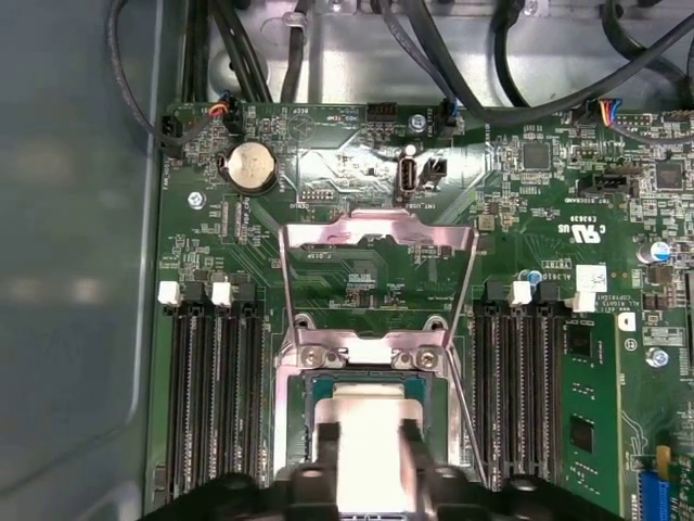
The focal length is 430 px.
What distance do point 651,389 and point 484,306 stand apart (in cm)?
7.8

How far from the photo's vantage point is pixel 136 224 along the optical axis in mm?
169

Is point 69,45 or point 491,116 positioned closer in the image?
point 69,45

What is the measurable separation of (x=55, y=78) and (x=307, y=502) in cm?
12.9

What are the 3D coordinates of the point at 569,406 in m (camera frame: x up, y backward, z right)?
(-0.055, -0.165, 0.087)

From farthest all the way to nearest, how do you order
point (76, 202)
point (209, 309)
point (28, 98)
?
point (209, 309) > point (76, 202) > point (28, 98)

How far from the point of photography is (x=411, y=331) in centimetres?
17.5

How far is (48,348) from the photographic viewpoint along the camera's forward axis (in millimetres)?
120

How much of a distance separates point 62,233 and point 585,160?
20.0cm

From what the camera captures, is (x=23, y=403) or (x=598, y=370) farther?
(x=598, y=370)

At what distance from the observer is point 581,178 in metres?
0.185

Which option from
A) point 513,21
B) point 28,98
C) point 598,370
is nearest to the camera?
point 28,98

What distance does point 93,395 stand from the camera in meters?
0.143

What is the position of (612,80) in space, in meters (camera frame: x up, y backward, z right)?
(0.076, -0.175, 0.110)

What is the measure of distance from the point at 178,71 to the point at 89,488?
0.177 metres

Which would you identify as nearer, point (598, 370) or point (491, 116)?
point (598, 370)

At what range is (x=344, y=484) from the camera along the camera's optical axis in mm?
151

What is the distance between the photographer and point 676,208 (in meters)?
0.184

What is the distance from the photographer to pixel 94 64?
0.139 m

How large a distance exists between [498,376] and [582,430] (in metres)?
0.035

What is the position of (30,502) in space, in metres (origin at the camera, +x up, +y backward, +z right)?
(-0.064, -0.115, -0.084)

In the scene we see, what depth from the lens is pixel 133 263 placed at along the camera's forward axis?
169 mm

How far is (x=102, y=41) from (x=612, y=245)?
210mm
